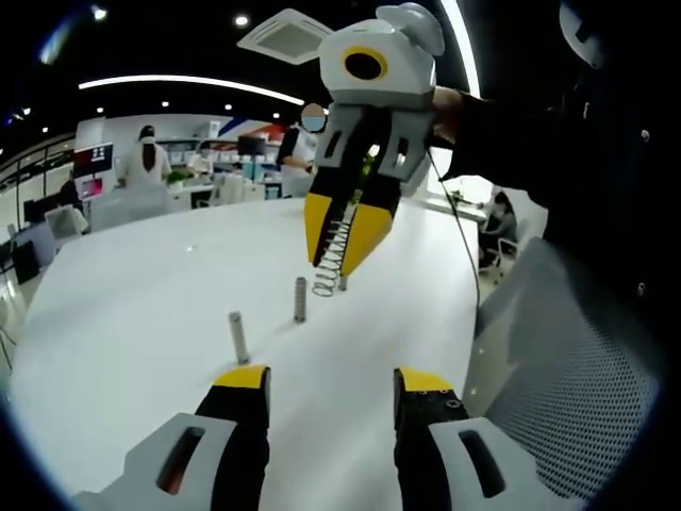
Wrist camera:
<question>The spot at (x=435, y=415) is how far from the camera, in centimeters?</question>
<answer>Roughly 6.2 centimeters.</answer>
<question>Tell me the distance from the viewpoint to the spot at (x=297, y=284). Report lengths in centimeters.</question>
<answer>That's 26.5 centimeters.</answer>
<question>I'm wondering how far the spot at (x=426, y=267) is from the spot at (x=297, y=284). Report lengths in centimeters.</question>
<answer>roughly 35.0 centimeters</answer>
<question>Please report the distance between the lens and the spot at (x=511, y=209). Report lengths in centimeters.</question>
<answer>About 255.1 centimeters from the camera.</answer>
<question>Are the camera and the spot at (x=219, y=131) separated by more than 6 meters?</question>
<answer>No</answer>
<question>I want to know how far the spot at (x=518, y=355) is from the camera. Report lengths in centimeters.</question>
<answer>Around 17.6 centimeters.</answer>
